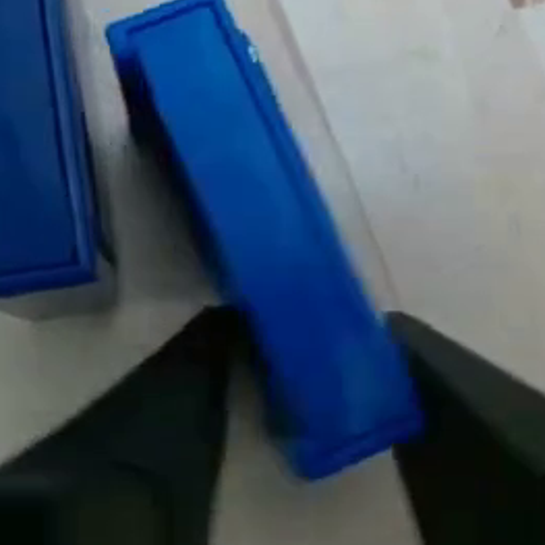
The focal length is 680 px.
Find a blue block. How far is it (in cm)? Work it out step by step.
Pixel: (204, 106)
Edges: (156, 8), (367, 454)
Size in pixels = √((367 - 156)² + (454 - 8)²) = 493 px
Real size ≈ 6.2 cm
Distance from the camera = focal length × real size / size in pixels = 680 × 6.2 / 493 = 8.6 cm
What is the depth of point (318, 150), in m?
0.121
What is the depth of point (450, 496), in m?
0.079
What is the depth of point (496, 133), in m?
0.125
